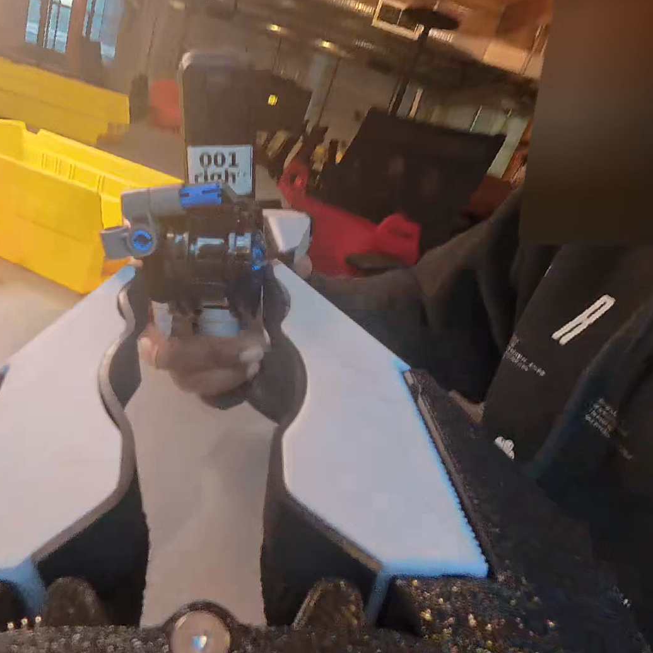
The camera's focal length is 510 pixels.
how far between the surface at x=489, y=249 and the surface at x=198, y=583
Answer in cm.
The straight-line distance between the surface at x=489, y=249 and the surface at x=198, y=583 is 30.9 centimeters.

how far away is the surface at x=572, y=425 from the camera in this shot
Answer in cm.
In this image, the depth of the surface at x=572, y=425 is roughly 26.7 centimeters.

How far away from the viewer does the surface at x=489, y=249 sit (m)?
The depth of the surface at x=489, y=249 is 0.413 meters.

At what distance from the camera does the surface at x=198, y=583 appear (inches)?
Seen from the camera, the surface at x=198, y=583 lies at a depth of 8.9 inches.

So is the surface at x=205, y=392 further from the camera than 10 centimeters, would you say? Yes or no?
yes

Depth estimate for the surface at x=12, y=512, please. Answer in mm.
Looking through the camera, the surface at x=12, y=512 is about 61 millimeters away.

